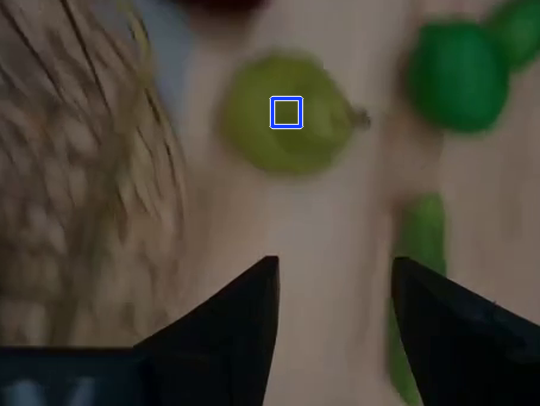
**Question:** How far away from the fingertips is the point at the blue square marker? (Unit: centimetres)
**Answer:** 12.2

